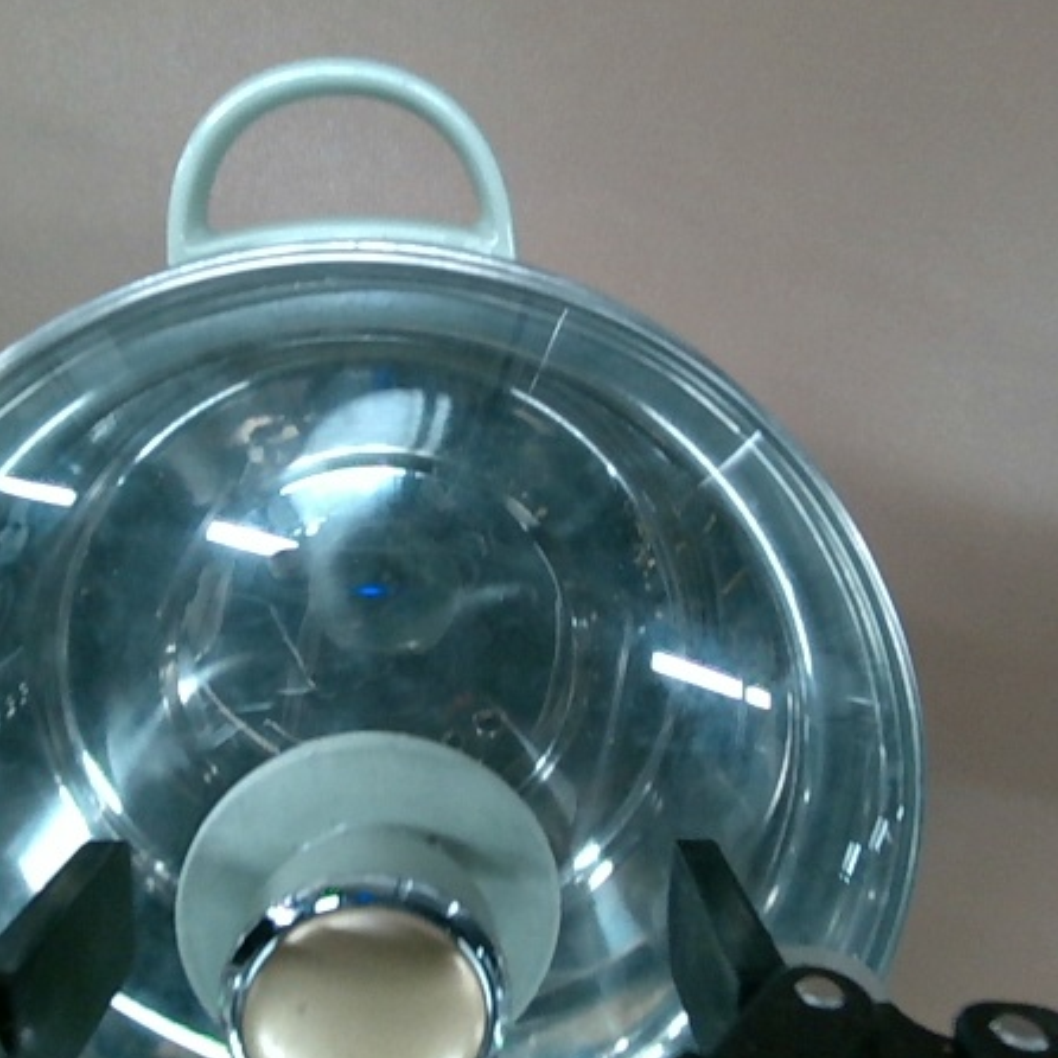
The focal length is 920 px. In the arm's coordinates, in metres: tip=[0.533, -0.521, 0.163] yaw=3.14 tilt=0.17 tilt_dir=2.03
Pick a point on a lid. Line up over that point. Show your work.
Lid: at (297, 492)
Where the gripper would land: (402, 860)
Offset right in the picture ≈ -0.017 m
Offset up in the picture ≈ 0.061 m
Picture right, in the arm's axes = (cos(yaw), sin(yaw)) = (cos(3.14), sin(3.14)) = (-1.000, 0.002)
Picture up, in the arm's axes = (-sin(yaw), cos(yaw)) = (-0.002, -1.000)
Move = offset right · picture right + offset up · picture up = -0.017 · (-1.000, 0.002) + 0.061 · (-0.002, -1.000) = (0.017, -0.061) m
Target = tip + move = (0.533, -0.521) + (0.017, -0.061) = (0.550, -0.582) m
Length of the move = √(0.017² + (-0.061)²) = 0.063 m
Already lined up (within 0.02 m)? 0.063 ≥ 0.02, so no
